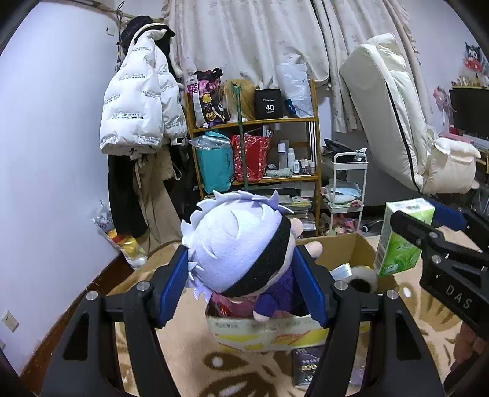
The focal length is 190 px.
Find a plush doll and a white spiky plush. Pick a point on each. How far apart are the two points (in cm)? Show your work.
Plush doll: at (240, 242), depth ≈ 9.6 cm
White spiky plush: at (225, 236), depth ≈ 9.7 cm
Gap in the image plane ≈ 0.8 cm
Depth gap = 9.7 − 9.6 = 0.1 cm
Total distance = √(gap in the image plane² + depth gap²) = √(0.8² + 0.1²) = 0.8 cm
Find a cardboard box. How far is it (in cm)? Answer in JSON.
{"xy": [291, 333], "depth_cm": 18.1}
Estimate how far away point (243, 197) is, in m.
0.113
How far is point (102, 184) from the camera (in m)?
0.938
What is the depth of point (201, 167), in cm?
99.7
